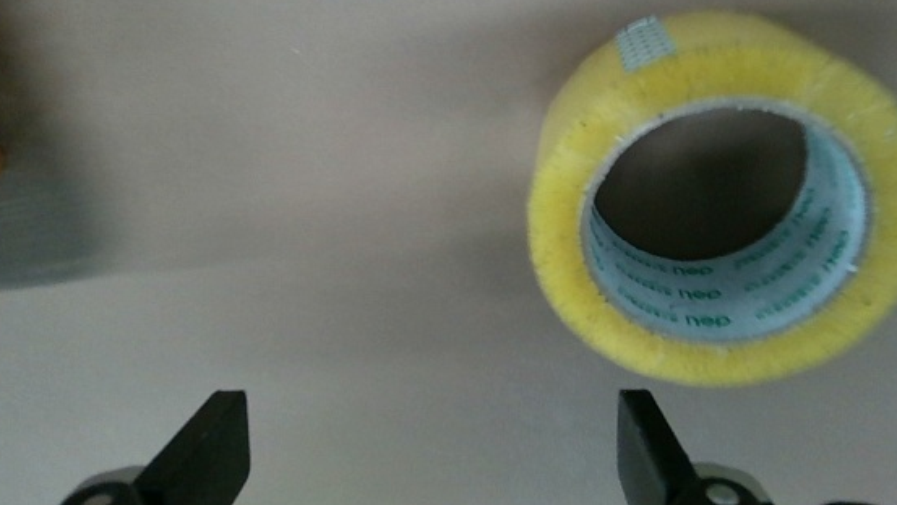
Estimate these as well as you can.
Question: Figure out whether the tape at (729, 80) lies left or right of the hand.
Answer: Right

